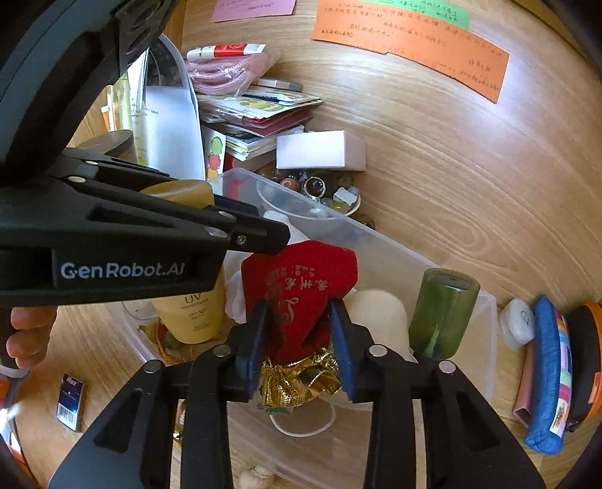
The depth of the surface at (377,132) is 216 mm.
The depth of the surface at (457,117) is 158 mm.
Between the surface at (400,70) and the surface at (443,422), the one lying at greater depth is the surface at (400,70).
